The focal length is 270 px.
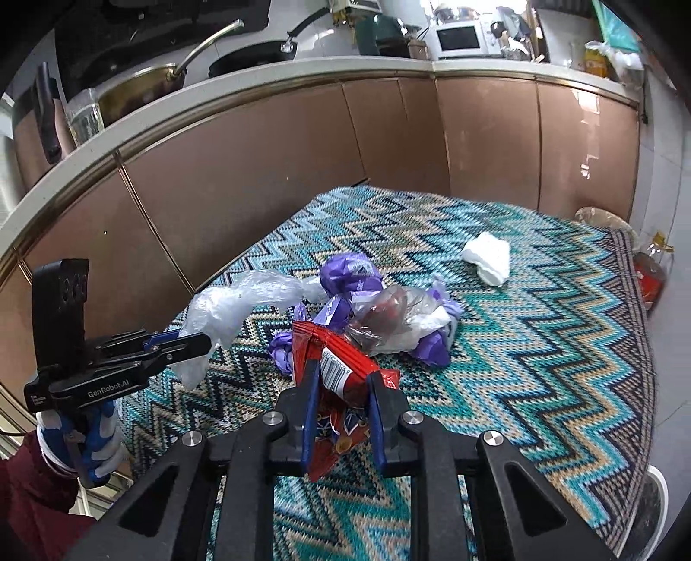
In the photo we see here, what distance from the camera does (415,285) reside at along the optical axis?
281mm

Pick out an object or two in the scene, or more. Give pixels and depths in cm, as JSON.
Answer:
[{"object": "red foil snack packet", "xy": [342, 367], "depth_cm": 10.9}]

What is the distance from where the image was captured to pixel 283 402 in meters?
0.09

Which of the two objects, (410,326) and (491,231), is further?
(491,231)

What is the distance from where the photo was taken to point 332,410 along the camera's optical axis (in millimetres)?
118

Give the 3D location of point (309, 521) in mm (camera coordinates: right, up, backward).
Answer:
(-23, -153, -136)

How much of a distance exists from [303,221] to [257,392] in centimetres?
33.9

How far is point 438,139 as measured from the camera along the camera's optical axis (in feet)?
3.10

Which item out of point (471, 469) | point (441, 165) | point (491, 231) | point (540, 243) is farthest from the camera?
point (441, 165)

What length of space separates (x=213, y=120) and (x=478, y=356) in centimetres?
56.2

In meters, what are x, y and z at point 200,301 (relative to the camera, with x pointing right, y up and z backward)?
(-0.122, -0.001, -0.207)

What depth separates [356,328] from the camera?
212 millimetres

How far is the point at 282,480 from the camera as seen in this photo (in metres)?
0.16

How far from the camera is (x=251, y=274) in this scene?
24.3cm

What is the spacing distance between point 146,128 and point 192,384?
0.43m

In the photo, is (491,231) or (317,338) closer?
(317,338)

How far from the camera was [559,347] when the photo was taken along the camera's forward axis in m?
0.17

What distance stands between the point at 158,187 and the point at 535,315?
580mm
